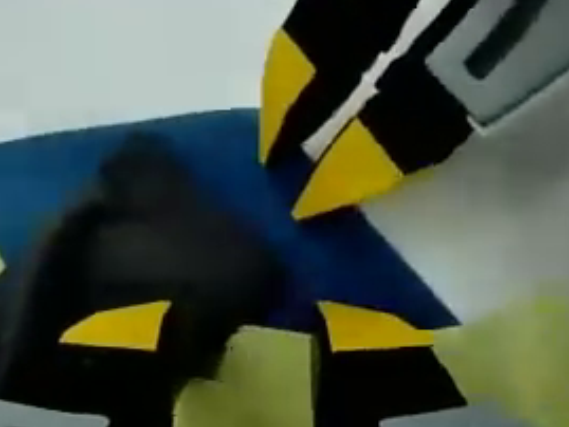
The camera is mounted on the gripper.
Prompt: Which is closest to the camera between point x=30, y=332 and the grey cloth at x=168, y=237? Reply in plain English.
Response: Point x=30, y=332 is nearer the lens.

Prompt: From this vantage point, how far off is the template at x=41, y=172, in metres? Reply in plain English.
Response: Depth: 0.197 meters.

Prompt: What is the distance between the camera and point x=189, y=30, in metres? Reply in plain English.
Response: About 0.221 meters from the camera.

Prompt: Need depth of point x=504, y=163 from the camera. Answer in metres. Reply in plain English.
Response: Depth: 0.137 meters.

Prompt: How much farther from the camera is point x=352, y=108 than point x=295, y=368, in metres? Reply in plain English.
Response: 0.038 meters, approximately.

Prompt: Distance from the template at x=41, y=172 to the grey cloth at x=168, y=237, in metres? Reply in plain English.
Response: roughly 0.091 meters

